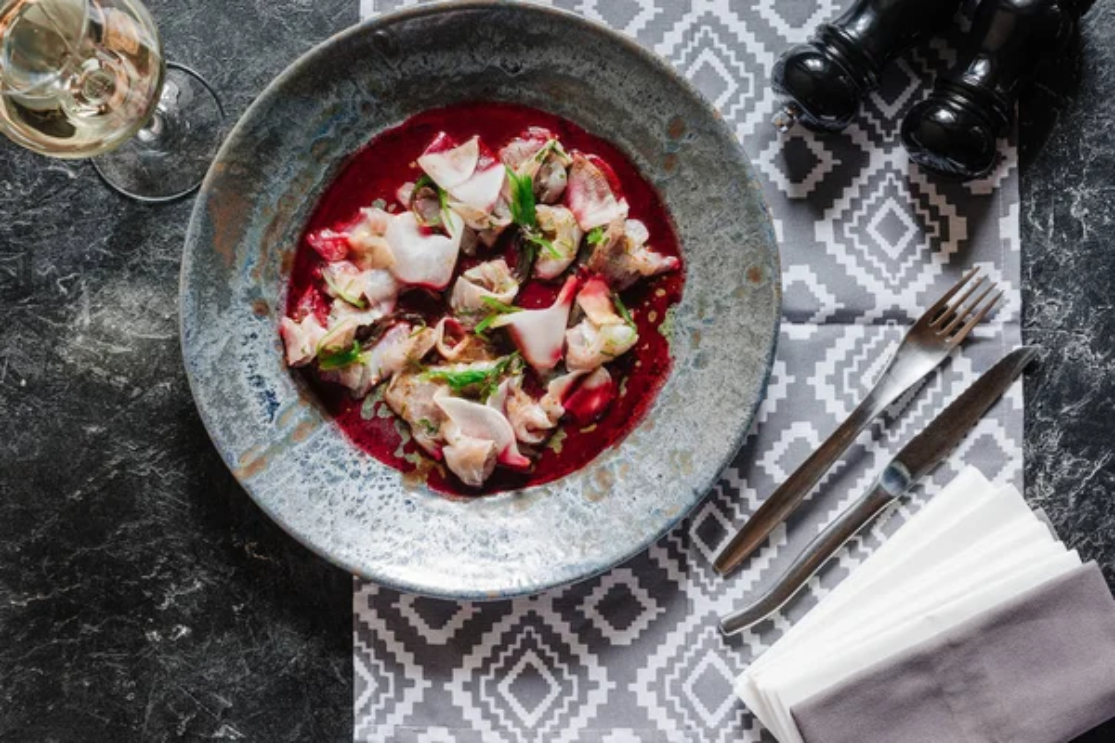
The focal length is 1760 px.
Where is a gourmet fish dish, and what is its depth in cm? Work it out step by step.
Location: (485, 298)
Endpoints: (307, 379), (668, 216)
Apparent size = √((668 - 307)² + (379 - 216)²) = 396 px
Physical size ≈ 18.9 cm
Distance = focal length · physical size / apparent size = 1760 · 18.9 / 396 = 84.0 cm
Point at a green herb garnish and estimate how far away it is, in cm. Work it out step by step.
Location: (472, 376)
Endpoints: (426, 378), (506, 370)
Apparent size = √((506 - 426)² + (378 - 370)²) = 80 px
Physical size ≈ 3.8 cm
Distance = focal length · physical size / apparent size = 1760 · 3.8 / 80 = 83.6 cm
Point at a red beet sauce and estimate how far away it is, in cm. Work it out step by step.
Location: (640, 298)
Endpoints: (387, 130), (603, 450)
Apparent size = √((603 - 387)² + (450 - 130)²) = 386 px
Physical size ≈ 18.6 cm
Distance = focal length · physical size / apparent size = 1760 · 18.6 / 386 = 84.8 cm
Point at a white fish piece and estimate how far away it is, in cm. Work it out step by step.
Location: (387, 357)
Endpoints: (344, 385), (430, 329)
Apparent size = √((430 - 344)² + (385 - 329)²) = 103 px
Physical size ≈ 4.9 cm
Distance = focal length · physical size / apparent size = 1760 · 4.9 / 103 = 83.7 cm
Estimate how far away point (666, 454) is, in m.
0.834
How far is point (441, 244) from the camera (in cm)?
83.7
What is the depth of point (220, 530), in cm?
87.3
